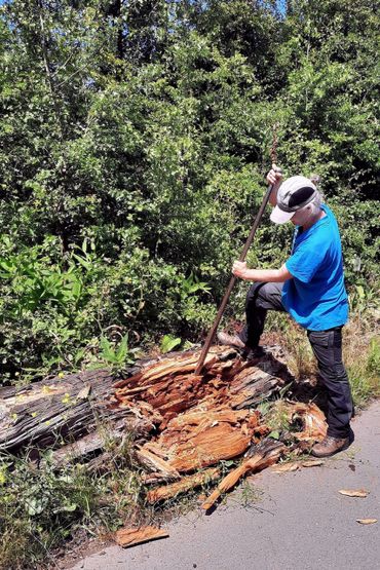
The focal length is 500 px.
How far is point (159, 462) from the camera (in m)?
3.15
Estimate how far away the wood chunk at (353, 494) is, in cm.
315.2
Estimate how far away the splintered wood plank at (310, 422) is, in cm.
379.9
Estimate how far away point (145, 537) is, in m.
2.79
